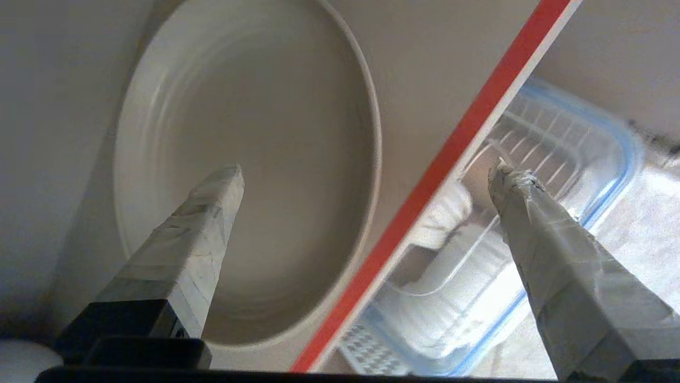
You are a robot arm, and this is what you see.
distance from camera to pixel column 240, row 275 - 8 in
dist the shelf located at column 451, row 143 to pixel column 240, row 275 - 5 in
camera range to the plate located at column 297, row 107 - 7 in
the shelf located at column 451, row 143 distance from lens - 6 in
